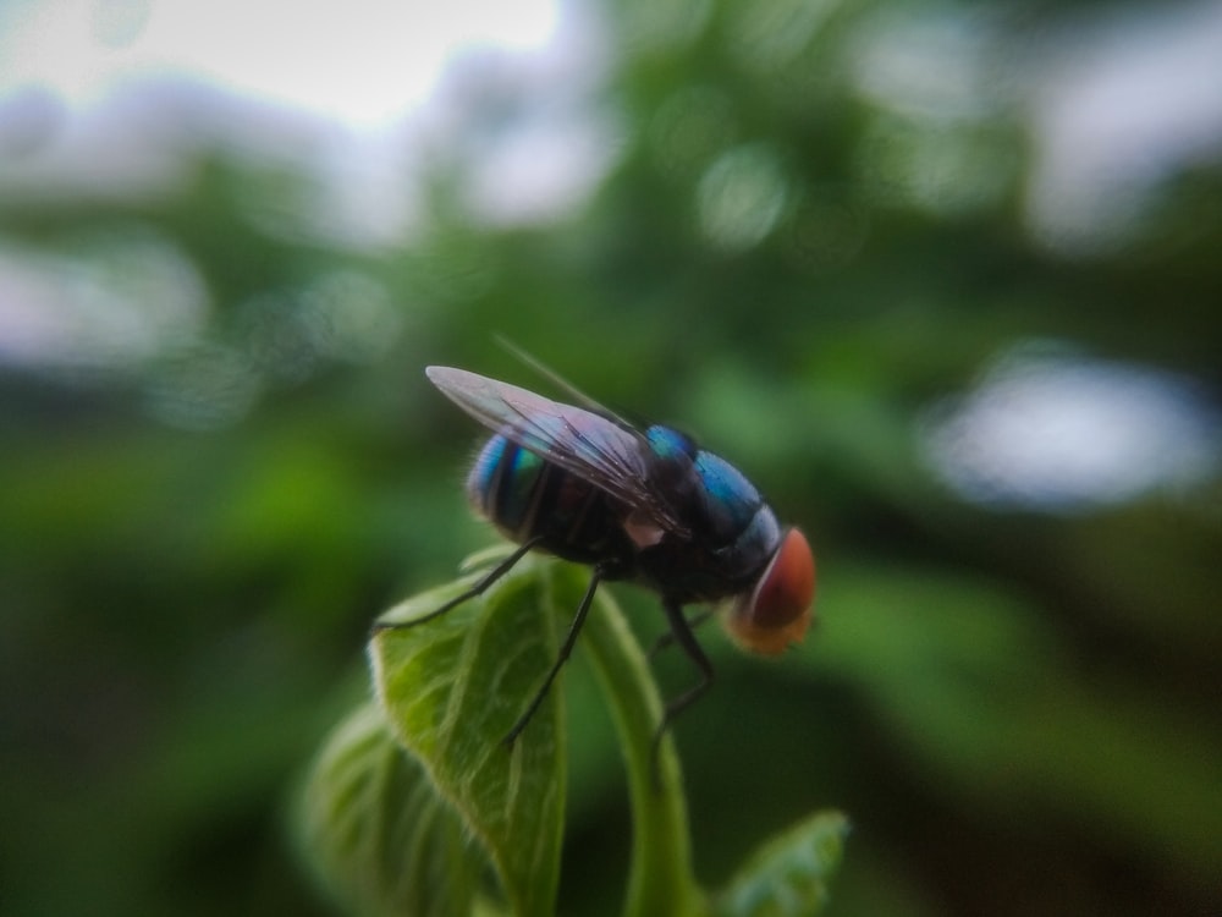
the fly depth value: 3.9 centimetres
